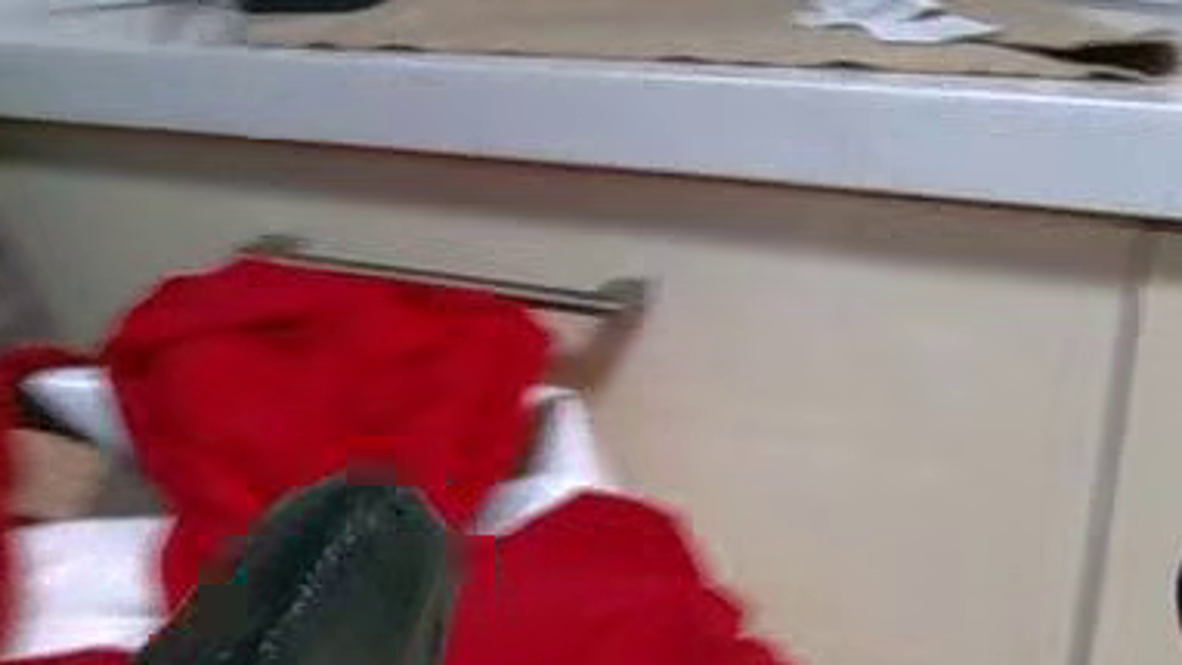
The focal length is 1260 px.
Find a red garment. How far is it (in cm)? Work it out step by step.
Location: (264, 378)
Opposite edges: (136, 450), (546, 340)
Size in the image = sqrt((546 - 136)^2 + (450 - 340)^2) = 424 px
Actual size: about 12.6 cm
Distance = focal length * actual size / size in the image = 1260 * 12.6 / 424 = 37.4 cm
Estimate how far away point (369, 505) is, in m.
0.085
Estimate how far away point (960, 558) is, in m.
0.477
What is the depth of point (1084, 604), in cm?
46.3
